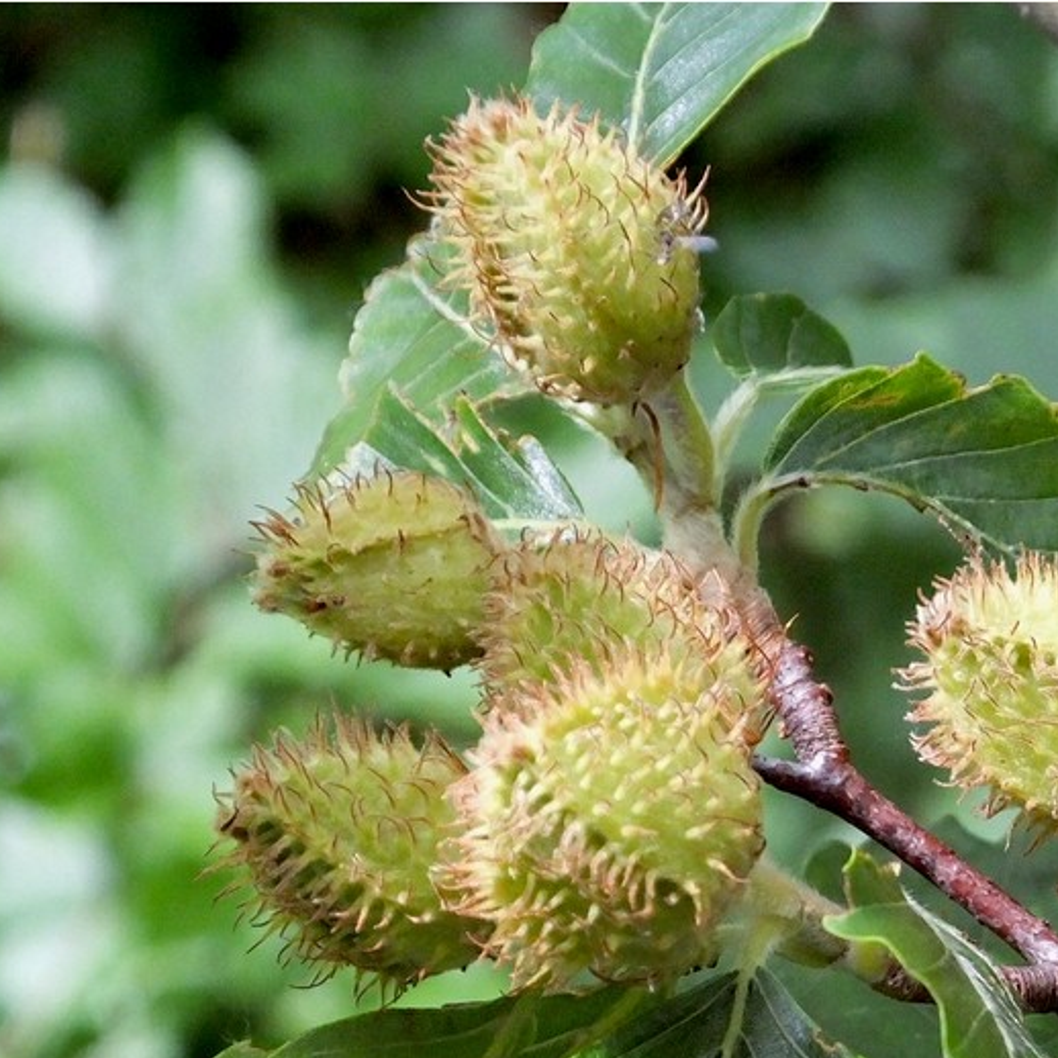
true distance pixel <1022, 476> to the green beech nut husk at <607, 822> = 2 in
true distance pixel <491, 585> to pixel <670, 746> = 1 in
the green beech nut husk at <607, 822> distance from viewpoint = 8 in
